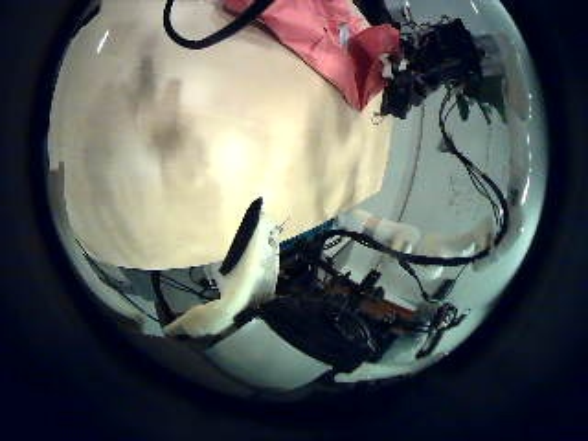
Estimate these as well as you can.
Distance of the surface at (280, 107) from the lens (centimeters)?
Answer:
22.6 centimeters
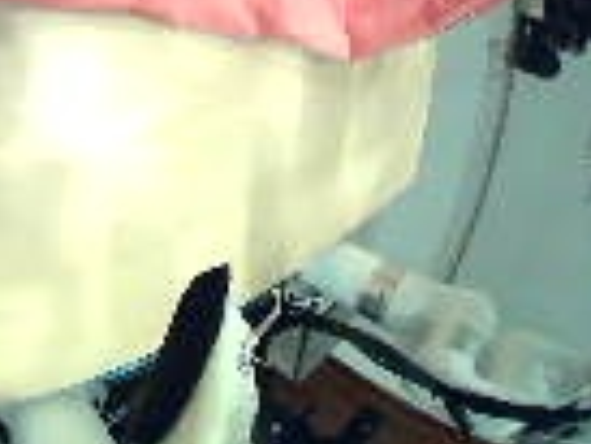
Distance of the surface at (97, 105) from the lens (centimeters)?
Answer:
16.6 centimeters
